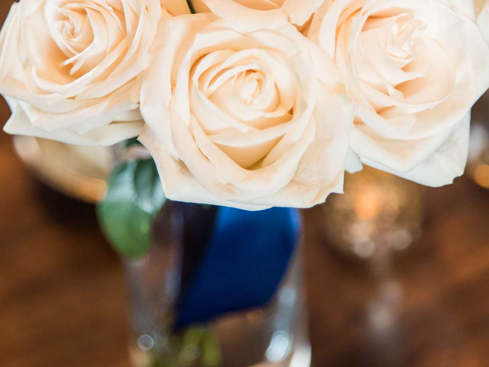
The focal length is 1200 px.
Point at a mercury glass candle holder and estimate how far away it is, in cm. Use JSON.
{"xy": [373, 215], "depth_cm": 71.5}
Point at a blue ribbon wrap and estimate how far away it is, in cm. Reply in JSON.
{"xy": [237, 263], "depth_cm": 58.3}
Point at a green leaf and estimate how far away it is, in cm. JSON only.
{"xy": [130, 207], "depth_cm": 55.7}
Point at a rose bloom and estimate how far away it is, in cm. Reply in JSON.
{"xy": [408, 70], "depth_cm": 49.8}
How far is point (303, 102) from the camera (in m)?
0.476
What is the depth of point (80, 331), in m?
0.684
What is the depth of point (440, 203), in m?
0.737
